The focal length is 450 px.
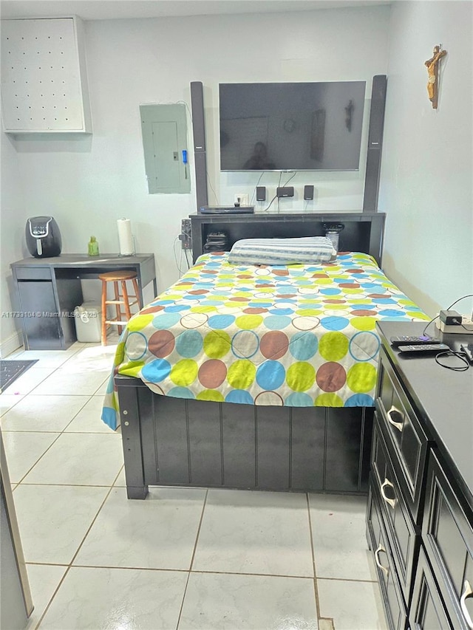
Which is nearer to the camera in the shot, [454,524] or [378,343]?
[454,524]

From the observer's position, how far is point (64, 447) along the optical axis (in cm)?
232

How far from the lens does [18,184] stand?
3.69 m

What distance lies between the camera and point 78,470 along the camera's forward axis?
2143 mm

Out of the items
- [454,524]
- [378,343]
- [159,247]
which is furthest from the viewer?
[159,247]

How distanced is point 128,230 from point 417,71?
7.56 feet

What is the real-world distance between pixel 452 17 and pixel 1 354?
11.7 feet

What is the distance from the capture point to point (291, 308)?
6.19 ft

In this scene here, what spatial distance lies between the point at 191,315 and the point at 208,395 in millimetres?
329

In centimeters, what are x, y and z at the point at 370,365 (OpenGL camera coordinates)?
(49, -18, -166)

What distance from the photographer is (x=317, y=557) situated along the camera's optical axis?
1614 millimetres

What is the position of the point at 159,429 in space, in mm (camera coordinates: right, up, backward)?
(-313, -464, -1821)

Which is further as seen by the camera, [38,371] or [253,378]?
[38,371]

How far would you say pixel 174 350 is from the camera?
174 centimetres

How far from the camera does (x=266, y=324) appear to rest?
1727 mm

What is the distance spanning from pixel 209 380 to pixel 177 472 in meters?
0.45

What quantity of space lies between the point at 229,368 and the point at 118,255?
237 cm

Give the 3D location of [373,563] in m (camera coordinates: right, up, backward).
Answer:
(0.48, -0.87, -1.57)

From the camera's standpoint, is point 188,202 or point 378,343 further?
point 188,202

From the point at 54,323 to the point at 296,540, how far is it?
2639 mm

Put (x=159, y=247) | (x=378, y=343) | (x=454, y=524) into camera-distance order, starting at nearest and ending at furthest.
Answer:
(x=454, y=524) → (x=378, y=343) → (x=159, y=247)

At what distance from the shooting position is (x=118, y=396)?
1.79 metres

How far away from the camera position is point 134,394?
1779 millimetres
